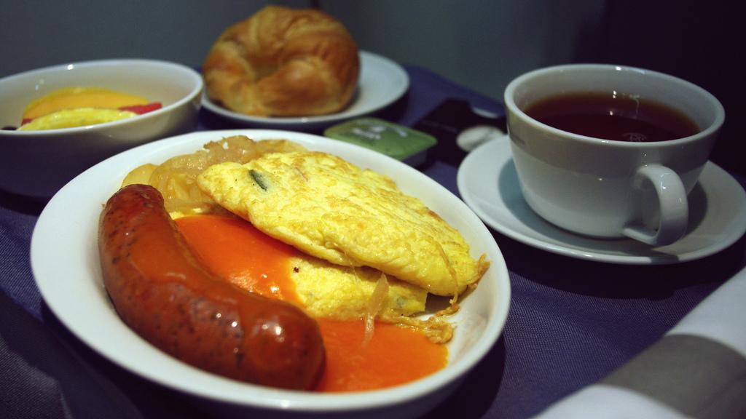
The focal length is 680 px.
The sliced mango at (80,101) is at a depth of 16 inches.
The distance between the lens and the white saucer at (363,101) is 19 inches.
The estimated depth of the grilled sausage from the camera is 9 inches.
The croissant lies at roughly 19 inches from the camera.
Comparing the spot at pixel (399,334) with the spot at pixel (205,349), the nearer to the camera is the spot at pixel (205,349).
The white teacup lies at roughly 11 inches from the camera.
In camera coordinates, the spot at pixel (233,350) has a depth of 9 inches.
